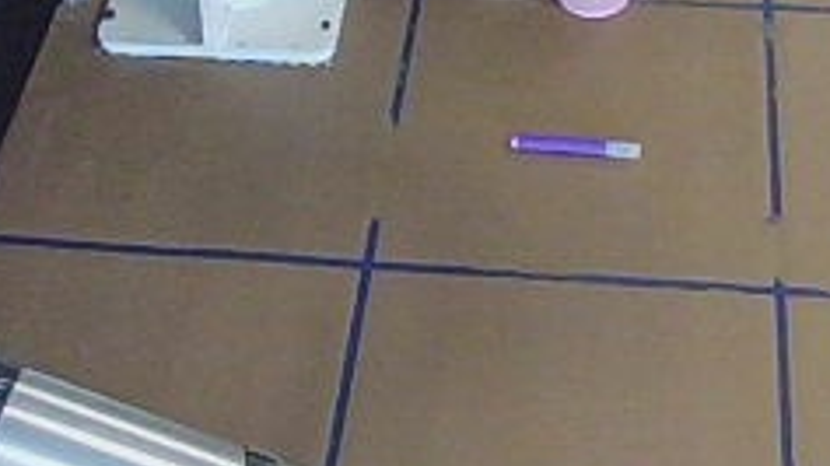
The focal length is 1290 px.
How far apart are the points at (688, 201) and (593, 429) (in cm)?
28.3
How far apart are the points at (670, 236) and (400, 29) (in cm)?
40.9
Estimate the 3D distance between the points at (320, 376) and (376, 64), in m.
0.40
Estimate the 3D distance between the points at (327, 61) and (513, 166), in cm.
25.3
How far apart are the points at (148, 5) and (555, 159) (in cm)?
49.9
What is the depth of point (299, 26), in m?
1.42
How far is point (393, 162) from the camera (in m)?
1.33
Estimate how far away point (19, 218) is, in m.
1.28
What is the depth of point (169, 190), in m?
1.31
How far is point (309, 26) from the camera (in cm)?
142.3
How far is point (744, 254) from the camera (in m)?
1.26
